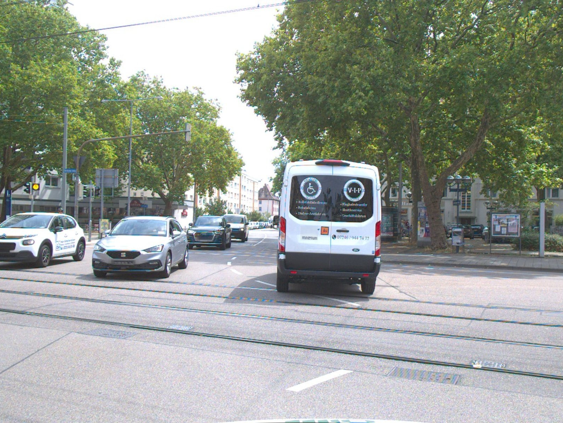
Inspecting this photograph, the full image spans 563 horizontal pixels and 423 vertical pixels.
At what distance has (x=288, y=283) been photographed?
10905mm

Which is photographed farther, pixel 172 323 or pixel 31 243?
pixel 31 243

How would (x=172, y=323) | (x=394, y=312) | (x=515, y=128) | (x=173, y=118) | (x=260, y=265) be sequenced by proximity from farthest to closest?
(x=173, y=118) > (x=515, y=128) > (x=260, y=265) > (x=394, y=312) > (x=172, y=323)

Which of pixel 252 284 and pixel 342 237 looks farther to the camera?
pixel 252 284

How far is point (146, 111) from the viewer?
69.2m

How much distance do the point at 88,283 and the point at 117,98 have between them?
39837 millimetres

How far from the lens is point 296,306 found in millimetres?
9611

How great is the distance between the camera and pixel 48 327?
25.2 feet

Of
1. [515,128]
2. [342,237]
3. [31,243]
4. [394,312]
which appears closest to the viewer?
[394,312]

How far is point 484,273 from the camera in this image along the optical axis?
715 inches

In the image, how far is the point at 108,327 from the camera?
7662mm

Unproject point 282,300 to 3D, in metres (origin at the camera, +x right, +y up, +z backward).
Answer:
(0.02, -1.54, -10.39)

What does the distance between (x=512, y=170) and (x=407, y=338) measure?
30726 mm

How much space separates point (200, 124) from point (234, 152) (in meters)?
5.66

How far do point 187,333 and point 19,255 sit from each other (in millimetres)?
10122

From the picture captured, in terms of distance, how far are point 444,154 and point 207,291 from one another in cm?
3109

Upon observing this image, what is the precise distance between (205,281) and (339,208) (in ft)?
14.8

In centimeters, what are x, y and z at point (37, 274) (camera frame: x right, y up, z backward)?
(-605, -150, -1434)

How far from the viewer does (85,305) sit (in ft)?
31.3

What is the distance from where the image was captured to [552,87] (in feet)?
82.0

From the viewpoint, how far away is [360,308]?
9.57 meters

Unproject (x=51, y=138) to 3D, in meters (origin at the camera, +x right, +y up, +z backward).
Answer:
(-17.73, 5.38, -44.48)

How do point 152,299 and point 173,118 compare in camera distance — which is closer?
point 152,299
